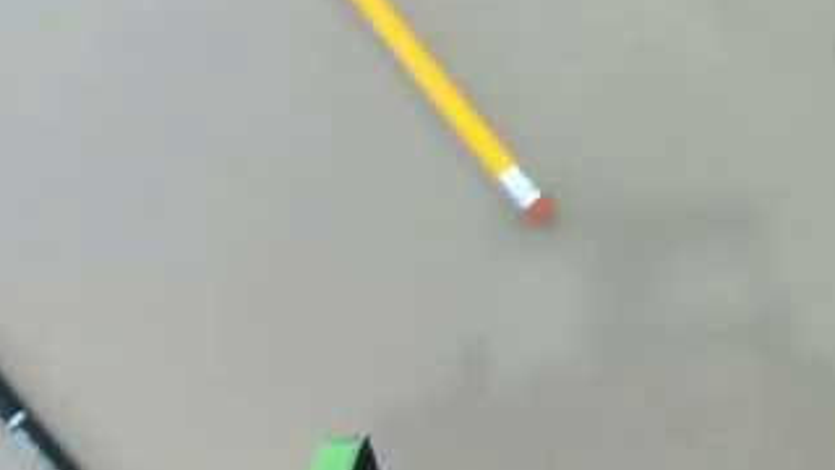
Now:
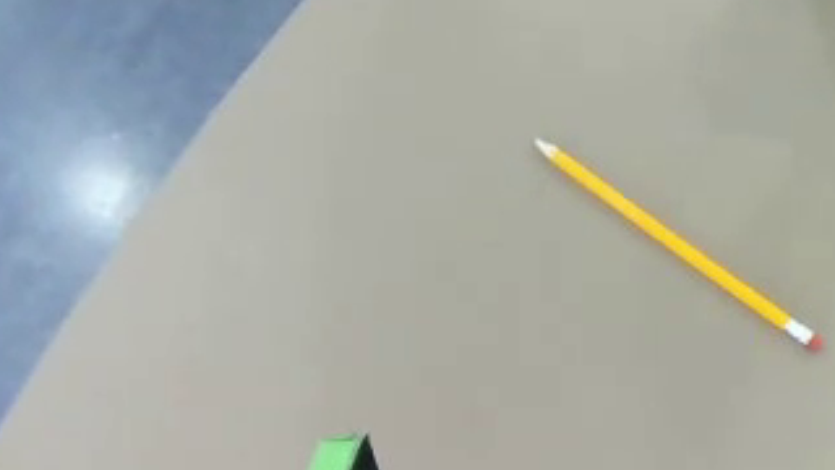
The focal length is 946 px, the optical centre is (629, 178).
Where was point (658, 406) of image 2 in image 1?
[304, 246]
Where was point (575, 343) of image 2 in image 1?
[218, 132]
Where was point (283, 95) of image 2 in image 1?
out of view
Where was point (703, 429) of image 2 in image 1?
[356, 295]
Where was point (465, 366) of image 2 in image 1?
[87, 139]
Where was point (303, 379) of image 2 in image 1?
out of view
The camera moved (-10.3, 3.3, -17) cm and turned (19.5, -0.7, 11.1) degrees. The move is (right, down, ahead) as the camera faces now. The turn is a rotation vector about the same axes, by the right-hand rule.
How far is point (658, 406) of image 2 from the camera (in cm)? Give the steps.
Same point in image 1: (304, 246)
Lens distortion: too large to triangulate
Depth ≈ 44.5 cm
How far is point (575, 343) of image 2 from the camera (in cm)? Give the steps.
Same point in image 1: (218, 132)
Lens distortion: too large to triangulate
Depth ≈ 46.1 cm
